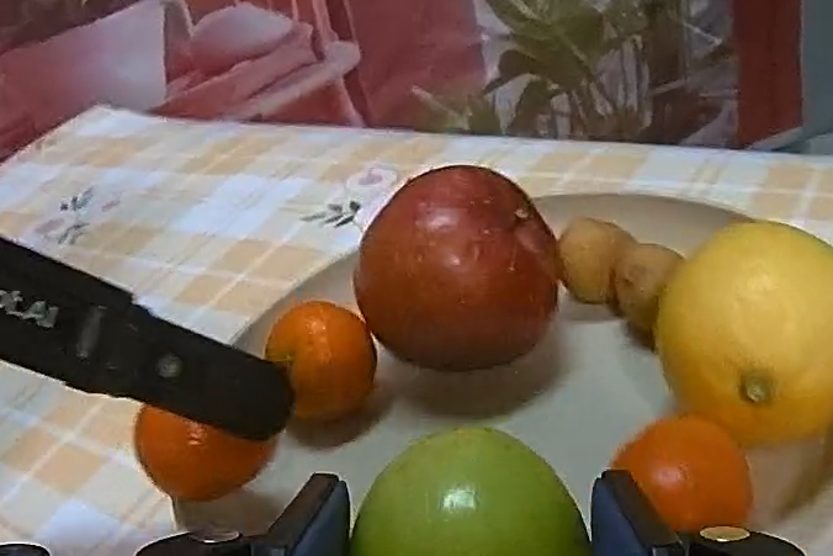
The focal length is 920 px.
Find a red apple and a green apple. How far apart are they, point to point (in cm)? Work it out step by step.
Red apple: at (461, 259), depth ≈ 25.7 cm
Green apple: at (467, 549), depth ≈ 13.1 cm
Gap across the image ≈ 4.5 cm
Depth gap = 25.7 − 13.1 = 12.6 cm
Total distance = √(gap across the image² + depth gap²) = √(4.5² + 12.6²) = 13.4 cm
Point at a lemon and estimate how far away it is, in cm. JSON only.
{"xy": [762, 321], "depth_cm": 20.5}
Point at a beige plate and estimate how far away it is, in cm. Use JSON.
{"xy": [584, 387], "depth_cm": 27.1}
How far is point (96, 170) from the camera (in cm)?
53.8
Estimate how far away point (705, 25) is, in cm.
90.2
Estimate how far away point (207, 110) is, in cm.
72.8
